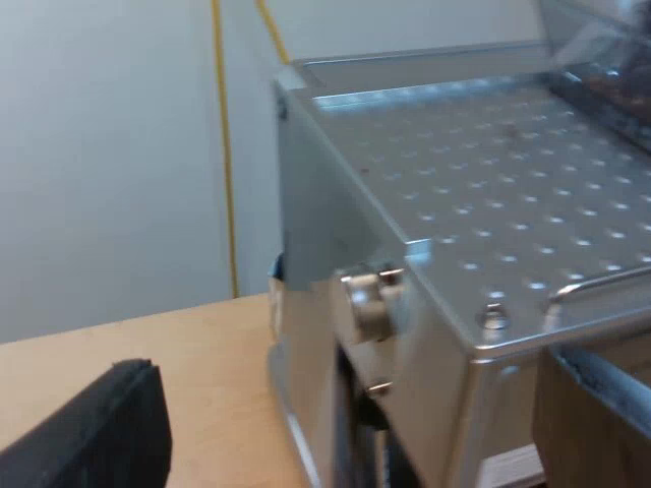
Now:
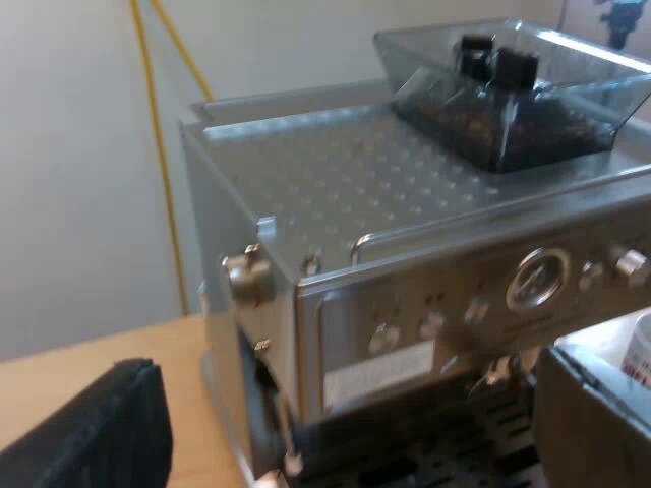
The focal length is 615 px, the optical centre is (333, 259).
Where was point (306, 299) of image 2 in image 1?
[484, 366]
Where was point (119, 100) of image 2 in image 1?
[181, 46]
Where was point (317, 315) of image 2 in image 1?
[496, 389]
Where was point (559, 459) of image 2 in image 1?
on the gripper
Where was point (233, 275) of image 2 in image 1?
[357, 299]
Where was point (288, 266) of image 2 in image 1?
[458, 314]
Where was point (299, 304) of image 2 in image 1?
[473, 372]
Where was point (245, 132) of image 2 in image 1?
[363, 103]
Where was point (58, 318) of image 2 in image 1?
[105, 276]
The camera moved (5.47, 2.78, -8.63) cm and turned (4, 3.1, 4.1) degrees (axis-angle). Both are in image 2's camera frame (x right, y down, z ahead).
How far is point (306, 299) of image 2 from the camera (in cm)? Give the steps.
In image 1: (484, 366)
Lens distortion: small
Without the rotation = (484, 366) rotated by (-4, -3.1, -4.1) degrees = (460, 399)
Shift in x = 460 - 306 = 154 px
Pixels from centre = 460 - 333 = 127 px
Depth = (focal length × move right - pixels from centre × move ahead) / shift = (615 × 5.47 - 127 × (-8.63)) / 154 = (3364.05 - (-1096.01)) / 154 = 4460.06 / 154 = 29.0 cm
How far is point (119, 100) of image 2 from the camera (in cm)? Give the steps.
In image 1: (181, 46)
Lens distortion: small
Without the rotation = (181, 46) rotated by (-4, -3.1, -4.1) degrees = (135, 103)
Shift in x = 135 - 119 = 16 px
Pixels from centre = 135 - 333 = -198 px
Depth = (focal length × move right - pixels from centre × move ahead) / shift = (615 × 5.47 - (-198) × (-8.63)) / 16 = (3364.05 - 1708.74) / 16 = 1655.31 / 16 = 103.5 cm
